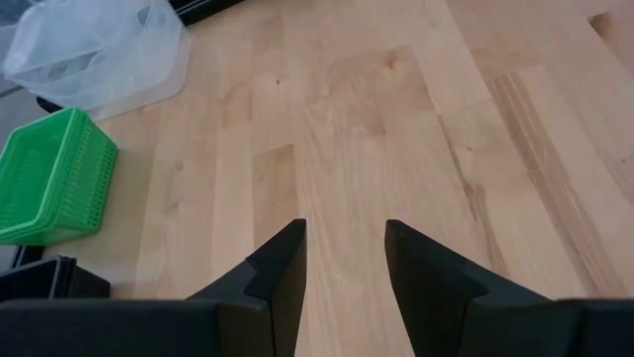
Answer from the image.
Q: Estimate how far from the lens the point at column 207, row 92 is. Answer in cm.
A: About 41.6 centimetres
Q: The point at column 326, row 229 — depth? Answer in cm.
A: About 27.6 centimetres
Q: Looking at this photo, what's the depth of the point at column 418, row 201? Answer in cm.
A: About 25.8 centimetres
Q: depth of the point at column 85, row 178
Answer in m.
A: About 0.367 metres
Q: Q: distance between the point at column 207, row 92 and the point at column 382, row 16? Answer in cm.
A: About 23.5 centimetres
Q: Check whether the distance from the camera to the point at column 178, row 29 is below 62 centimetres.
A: Yes
